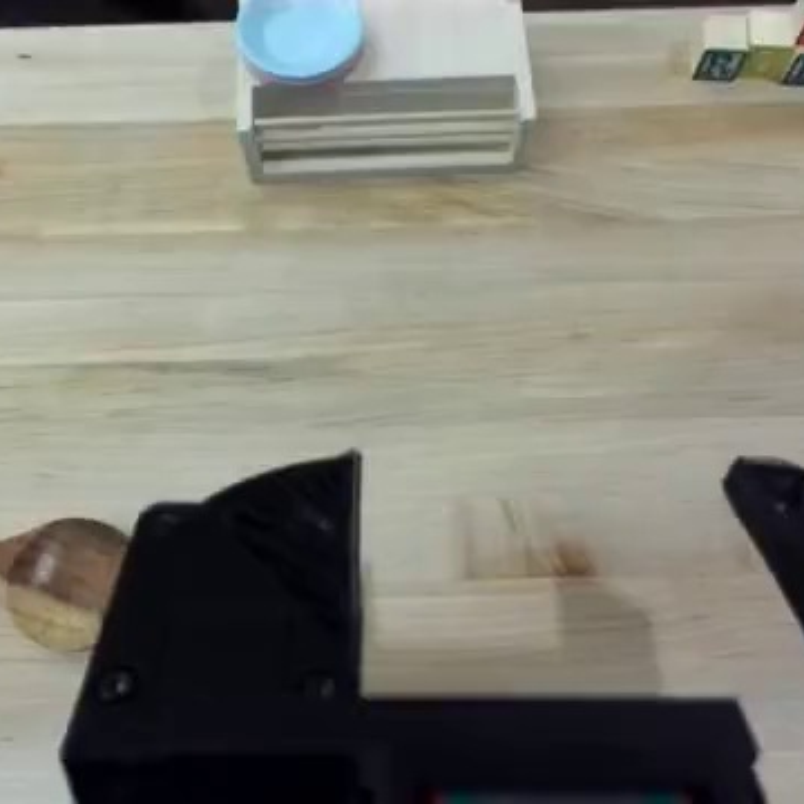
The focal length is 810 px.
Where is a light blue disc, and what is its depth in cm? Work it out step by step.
Position in the image: (300, 34)
Edge pixels: (237, 42), (362, 42)
Apparent span = 362 − 237 = 125 px
Actual span ≈ 7.8 cm
Distance from the camera = focal length × actual span ÷ apparent span = 810 × 7.8 ÷ 125 = 50.5 cm
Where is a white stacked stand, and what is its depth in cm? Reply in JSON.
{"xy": [383, 101], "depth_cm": 51.5}
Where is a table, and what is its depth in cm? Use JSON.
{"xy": [394, 336], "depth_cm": 50.5}
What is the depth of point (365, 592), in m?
0.45
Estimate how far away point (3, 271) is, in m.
0.53
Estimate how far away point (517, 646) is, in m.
0.44
